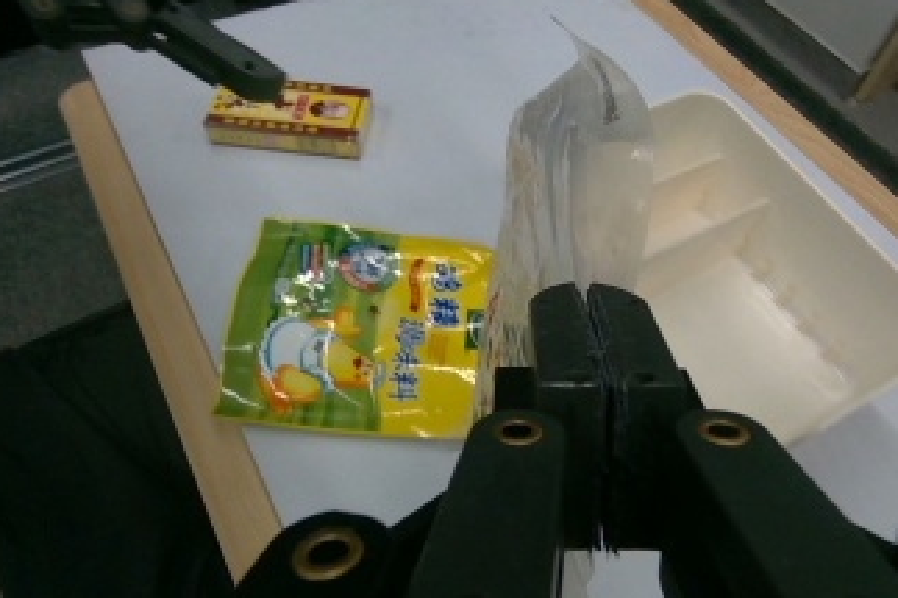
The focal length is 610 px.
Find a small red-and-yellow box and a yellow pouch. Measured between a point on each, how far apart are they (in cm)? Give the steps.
Small red-and-yellow box: pixel (296, 115), depth ≈ 47.7 cm
Yellow pouch: pixel (357, 324), depth ≈ 39.0 cm
Difference across the image ≈ 17.7 cm
Depth difference = 47.7 − 39.0 = 8.7 cm
Distance = √(difference across the image² + depth difference²) = √(17.7² + 8.7²) = 19.7 cm
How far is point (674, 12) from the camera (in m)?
0.65
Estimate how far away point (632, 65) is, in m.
0.58
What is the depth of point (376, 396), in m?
0.38
